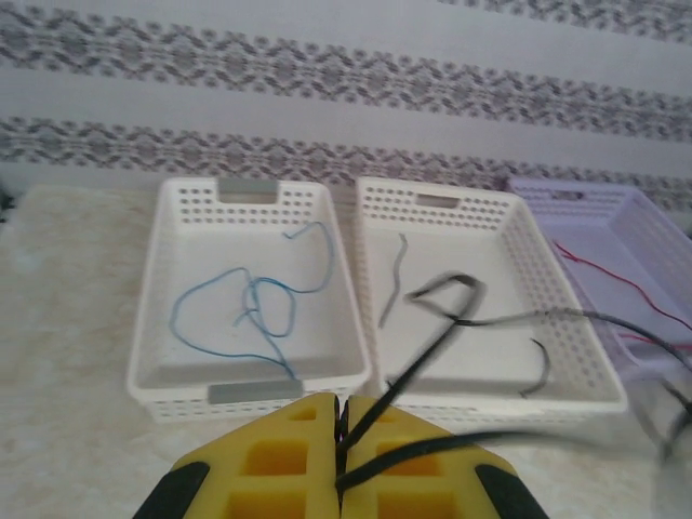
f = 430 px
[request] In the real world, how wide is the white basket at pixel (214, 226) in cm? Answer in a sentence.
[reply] The white basket at pixel (214, 226) has a width of 20.9 cm.
